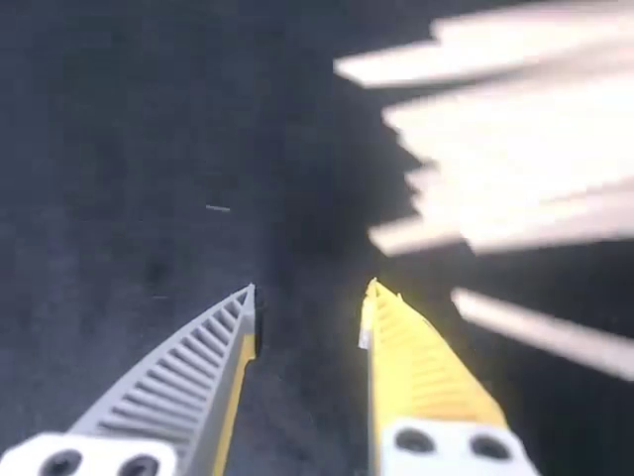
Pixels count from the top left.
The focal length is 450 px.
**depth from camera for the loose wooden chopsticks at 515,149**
0.138 meters

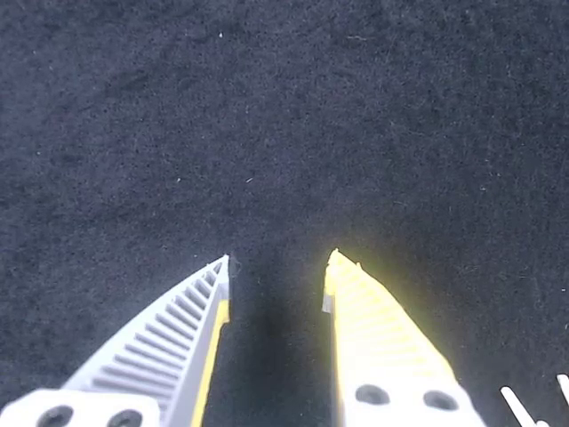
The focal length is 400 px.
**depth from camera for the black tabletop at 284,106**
0.159 meters

